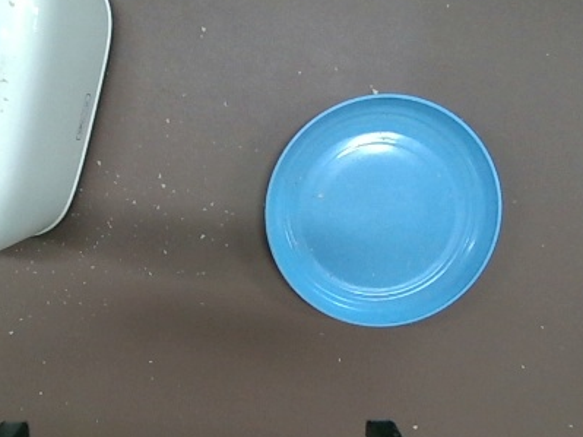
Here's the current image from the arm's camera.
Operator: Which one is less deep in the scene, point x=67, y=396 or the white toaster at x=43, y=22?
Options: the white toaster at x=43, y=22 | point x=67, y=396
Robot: the white toaster at x=43, y=22
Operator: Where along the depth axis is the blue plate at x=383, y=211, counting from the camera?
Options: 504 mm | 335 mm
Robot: 504 mm
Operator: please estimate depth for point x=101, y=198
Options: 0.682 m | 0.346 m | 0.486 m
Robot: 0.486 m
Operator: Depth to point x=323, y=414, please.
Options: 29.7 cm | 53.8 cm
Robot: 53.8 cm
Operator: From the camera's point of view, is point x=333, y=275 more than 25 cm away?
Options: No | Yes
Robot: Yes
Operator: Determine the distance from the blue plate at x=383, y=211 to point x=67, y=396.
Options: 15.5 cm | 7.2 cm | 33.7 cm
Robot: 33.7 cm
